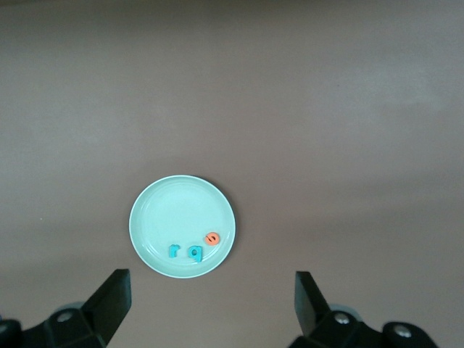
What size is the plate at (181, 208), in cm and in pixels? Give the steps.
True span ≈ 19.9 cm
Opposite edges: (129, 226), (235, 226)
Span in the image = 235 - 129 = 106 px
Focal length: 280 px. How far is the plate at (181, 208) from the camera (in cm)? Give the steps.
Distance from the camera = focal length × true span / span in the image = 280 × 19.9 / 106 = 52.6 cm
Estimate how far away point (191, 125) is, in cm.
52.6
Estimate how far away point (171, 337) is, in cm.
57.4
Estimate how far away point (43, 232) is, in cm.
55.0
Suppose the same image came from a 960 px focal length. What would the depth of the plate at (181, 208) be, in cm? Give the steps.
Distance from the camera = focal length × true span / span in the image = 960 × 19.9 / 106 = 180.2 cm
